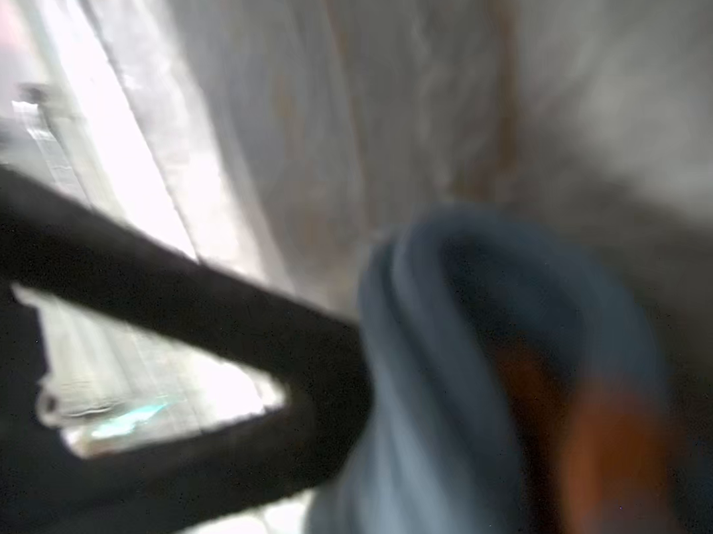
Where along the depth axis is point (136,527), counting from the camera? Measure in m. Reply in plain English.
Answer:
From where the picture was taken, point (136,527) is about 0.062 m away.
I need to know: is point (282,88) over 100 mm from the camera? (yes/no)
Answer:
no
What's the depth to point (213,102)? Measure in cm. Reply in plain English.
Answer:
Seen from the camera, point (213,102) lies at a depth of 9.4 cm.
